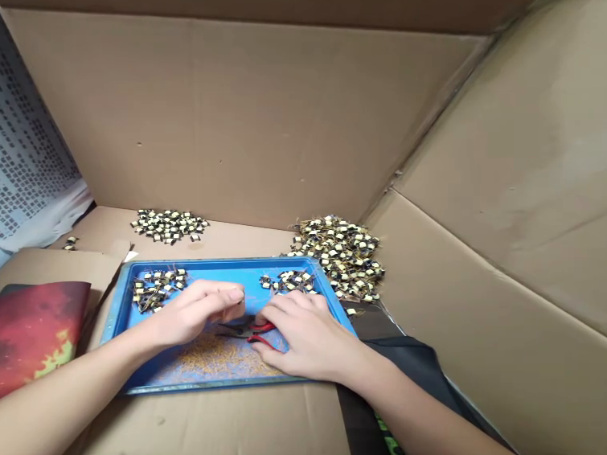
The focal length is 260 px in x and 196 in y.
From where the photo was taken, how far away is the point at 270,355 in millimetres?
297

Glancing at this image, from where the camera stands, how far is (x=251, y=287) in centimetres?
41.4

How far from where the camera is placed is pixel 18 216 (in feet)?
1.115

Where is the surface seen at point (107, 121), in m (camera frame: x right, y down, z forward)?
(-0.317, -0.236, 0.369)

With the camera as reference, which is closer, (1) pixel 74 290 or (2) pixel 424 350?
(1) pixel 74 290

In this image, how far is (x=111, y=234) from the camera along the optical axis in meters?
0.428

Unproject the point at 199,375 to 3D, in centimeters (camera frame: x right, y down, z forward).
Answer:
(-12.2, 24.2, 27.6)

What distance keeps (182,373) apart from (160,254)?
262mm

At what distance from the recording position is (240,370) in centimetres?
29.9

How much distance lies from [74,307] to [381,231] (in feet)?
1.648

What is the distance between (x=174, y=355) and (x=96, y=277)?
20.1 centimetres

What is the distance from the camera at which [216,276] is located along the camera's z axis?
41.5 centimetres

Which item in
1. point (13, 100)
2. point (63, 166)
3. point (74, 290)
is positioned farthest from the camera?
point (63, 166)

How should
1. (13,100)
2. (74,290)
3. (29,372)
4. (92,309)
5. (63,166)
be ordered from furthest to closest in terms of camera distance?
1. (63,166)
2. (13,100)
3. (92,309)
4. (74,290)
5. (29,372)

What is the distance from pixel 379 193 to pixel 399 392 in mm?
380

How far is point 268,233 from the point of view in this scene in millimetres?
553

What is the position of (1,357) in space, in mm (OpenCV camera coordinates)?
(-332, 195, 192)

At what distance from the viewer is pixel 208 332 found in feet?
1.054

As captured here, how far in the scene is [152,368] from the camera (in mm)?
261

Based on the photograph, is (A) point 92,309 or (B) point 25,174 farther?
(B) point 25,174

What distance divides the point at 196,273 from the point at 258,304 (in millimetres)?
125

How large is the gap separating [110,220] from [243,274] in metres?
0.333

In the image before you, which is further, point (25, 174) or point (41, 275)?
point (25, 174)
